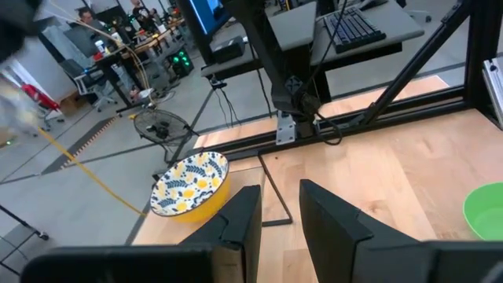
Operator: whats the distance gripper tips -> the green bowl at (482, 207)
Robot: It's 41cm.
Operator: whats the distance gripper tips -> the blue-white-yellow floral mini bowl at (192, 187)
Robot: It's 30cm.
